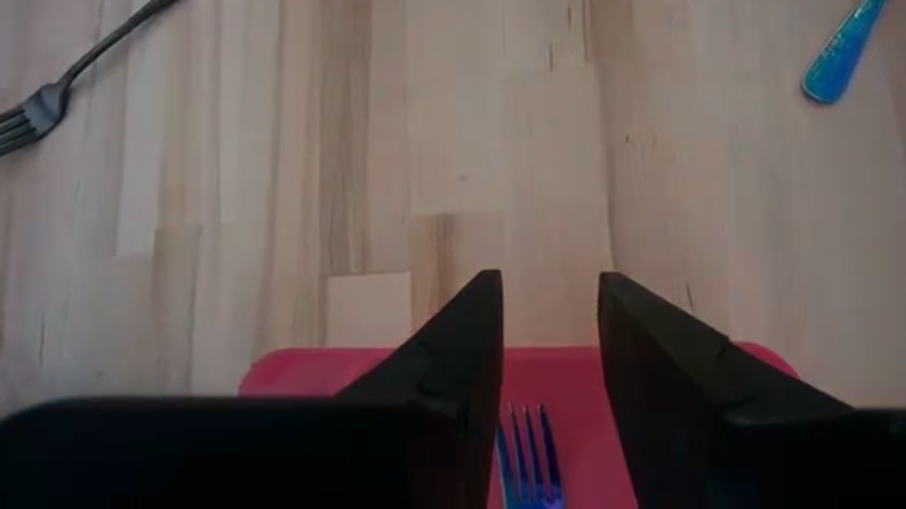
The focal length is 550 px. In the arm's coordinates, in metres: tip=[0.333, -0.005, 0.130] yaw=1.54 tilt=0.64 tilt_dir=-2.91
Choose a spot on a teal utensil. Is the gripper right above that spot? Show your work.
Teal utensil: pixel (826, 79)
Going straight down, the gripper lands at: (597, 332)
Gap right in the picture ≈ 0.105 m
Gap up in the picture ≈ 0.107 m
Picture right, in the arm's axes = (cos(yaw), sin(yaw)) = (cos(1.54), sin(1.54)) = (0.031, 1.000)
Picture up, in the arm's axes = (-sin(yaw), cos(yaw)) = (-1.000, 0.031)
Move = gap right · picture right + gap up · picture up = 0.105 · (0.031, 1.000) + 0.107 · (-1.000, 0.031) = (-0.104, 0.108) m
Goal = tip + move = (0.333, -0.005) + (-0.104, 0.108) = (0.229, 0.103) m
Distance to move = √((-0.104)² + 0.108²) = 0.150 m
Lined up (within 0.02 m)? 0.150 ≥ 0.02, so no
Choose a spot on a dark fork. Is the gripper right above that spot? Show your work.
Dark fork: pixel (11, 130)
Going straight down, the gripper lands at: (597, 332)
Gap right in the picture ≈ -0.319 m
Gap up in the picture ≈ 0.110 m
Picture right, in the arm's axes = (cos(yaw), sin(yaw)) = (cos(1.54), sin(1.54)) = (0.031, 1.000)
Picture up, in the arm's axes = (-sin(yaw), cos(yaw)) = (-1.000, 0.031)
Move = gap right · picture right + gap up · picture up = -0.319 · (0.031, 1.000) + 0.110 · (-1.000, 0.031) = (-0.120, -0.316) m
Goal = tip + move = (0.333, -0.005) + (-0.120, -0.316) = (0.213, -0.321) m
Distance to move = √((-0.120)² + (-0.316)²) = 0.338 m
Lined up (within 0.02 m)? 0.338 ≥ 0.02, so no
